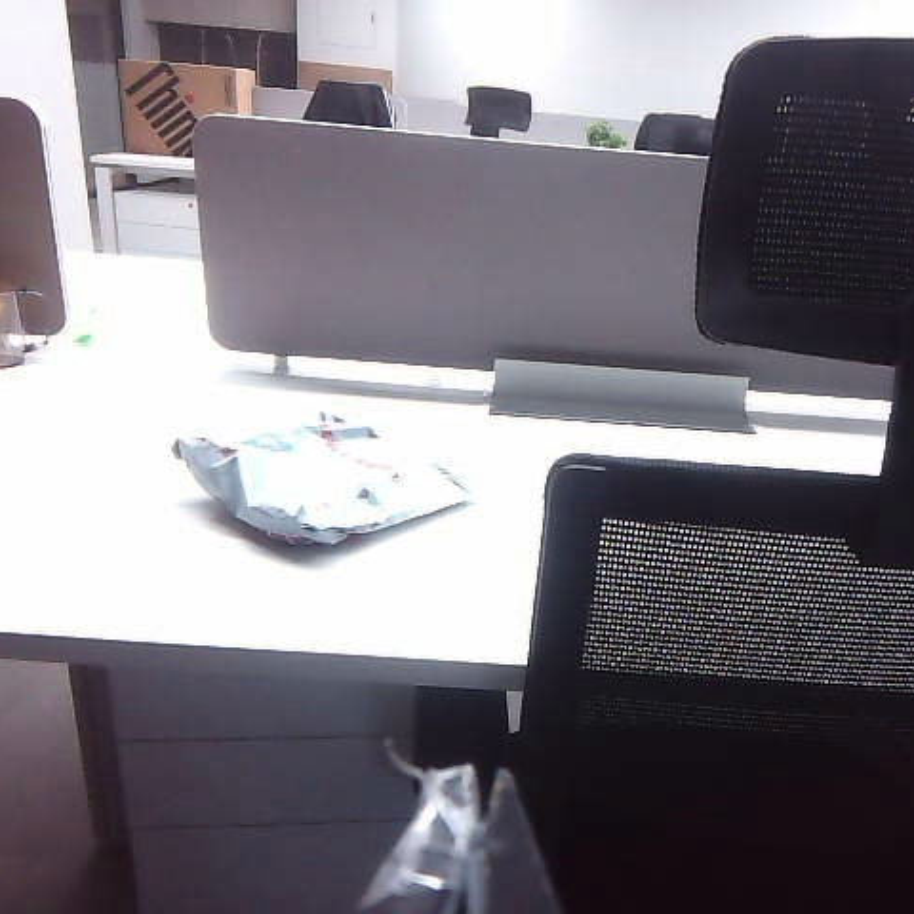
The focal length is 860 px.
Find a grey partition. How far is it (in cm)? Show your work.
Pixel: (429, 250)
Opposite edges: (535, 358), (550, 145)
Apparent size = √((550 - 535)² + (358 - 145)²) = 214 px
Actual size ≈ 29.3 cm
Distance from the camera = focal length · actual size / apparent size = 860 · 29.3 / 214 = 117.7 cm
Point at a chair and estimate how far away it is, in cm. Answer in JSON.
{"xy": [848, 688], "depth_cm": 51.9}
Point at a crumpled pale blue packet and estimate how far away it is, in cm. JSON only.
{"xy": [315, 486], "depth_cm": 85.0}
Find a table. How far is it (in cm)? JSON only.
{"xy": [107, 553], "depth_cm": 77.3}
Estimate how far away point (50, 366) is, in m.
1.236
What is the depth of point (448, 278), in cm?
121.4
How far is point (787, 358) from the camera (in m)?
1.281
